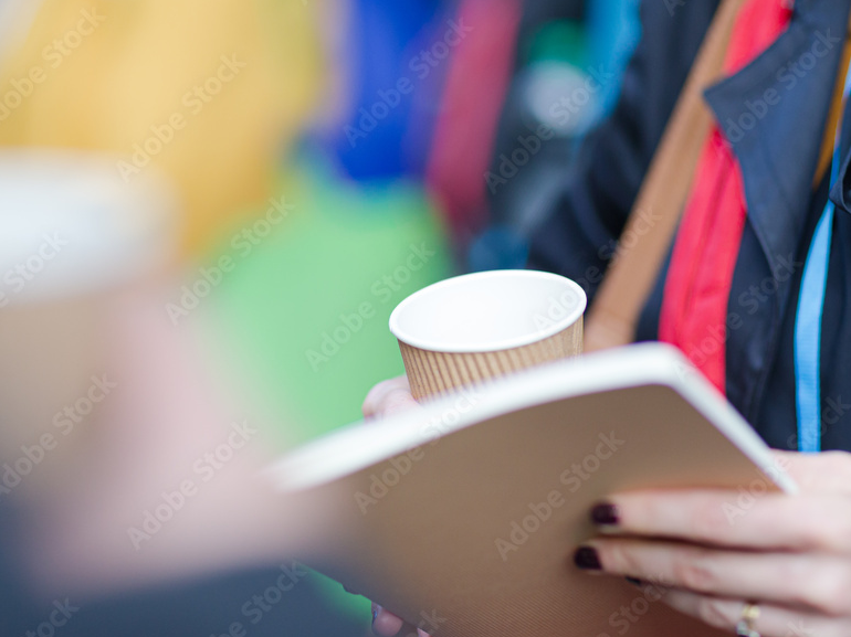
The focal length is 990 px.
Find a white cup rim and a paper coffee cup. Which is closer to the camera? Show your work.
White cup rim: at (492, 343), depth ≈ 36.6 cm
Paper coffee cup: at (486, 328), depth ≈ 42.8 cm
Compare the depths: 36.6 < 42.8
Answer: white cup rim
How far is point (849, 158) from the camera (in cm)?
47.9
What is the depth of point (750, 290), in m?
0.514
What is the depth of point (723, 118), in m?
0.547
